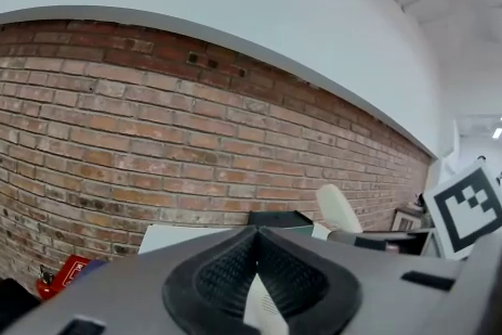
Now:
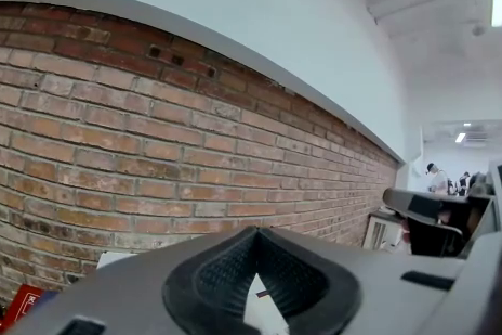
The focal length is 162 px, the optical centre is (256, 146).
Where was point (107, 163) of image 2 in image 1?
[157, 150]
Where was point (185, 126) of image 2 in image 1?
[221, 120]
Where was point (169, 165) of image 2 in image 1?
[208, 152]
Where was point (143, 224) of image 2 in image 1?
[185, 202]
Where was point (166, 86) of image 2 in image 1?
[204, 86]
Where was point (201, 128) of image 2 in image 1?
[235, 121]
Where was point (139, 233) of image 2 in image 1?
[181, 209]
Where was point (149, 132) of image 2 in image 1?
[192, 126]
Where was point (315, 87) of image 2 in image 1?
[337, 82]
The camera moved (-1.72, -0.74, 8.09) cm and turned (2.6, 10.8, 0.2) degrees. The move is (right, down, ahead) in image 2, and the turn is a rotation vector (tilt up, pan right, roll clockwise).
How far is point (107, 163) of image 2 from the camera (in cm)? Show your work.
In image 1: (157, 150)
Lens distortion: too large to triangulate
Estimated depth ~ 36.3 cm
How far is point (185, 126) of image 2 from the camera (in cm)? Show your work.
In image 1: (221, 120)
Lens distortion: small
Without the rotation = (221, 120) rotated by (-2.6, -10.8, -0.2) degrees = (188, 126)
Shift in x = 188 - 185 = 3 px, too small to triangulate
Estimated depth ~ 48.9 cm
